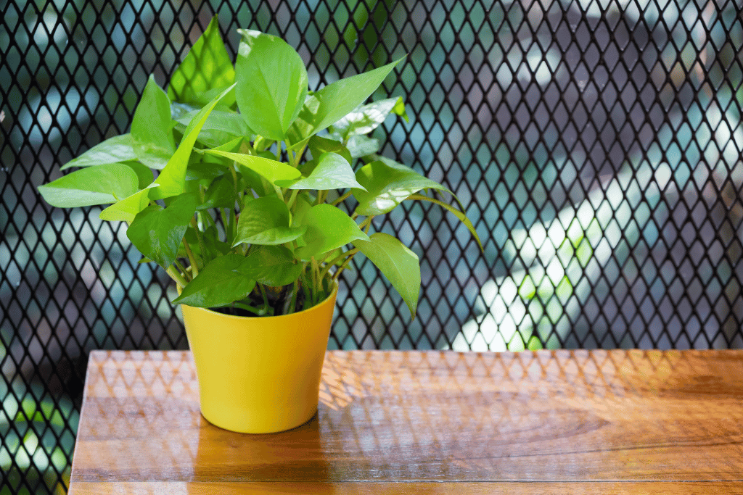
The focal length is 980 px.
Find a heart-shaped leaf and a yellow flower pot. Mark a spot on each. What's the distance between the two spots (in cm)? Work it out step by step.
Heart-shaped leaf: pixel (336, 101), depth ≈ 84.0 cm
Yellow flower pot: pixel (258, 367), depth ≈ 86.3 cm
Gap across the image ≈ 24.0 cm
Depth gap = 86.3 - 84.0 = 2.3 cm
Distance = sqrt(gap across the image^2 + depth gap^2) = sqrt(24.0^2 + 2.3^2) = 24.1 cm
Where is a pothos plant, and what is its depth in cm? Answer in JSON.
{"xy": [252, 180], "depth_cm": 84.7}
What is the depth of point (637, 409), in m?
0.952
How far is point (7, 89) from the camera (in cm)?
103.5
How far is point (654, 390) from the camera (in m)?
0.986
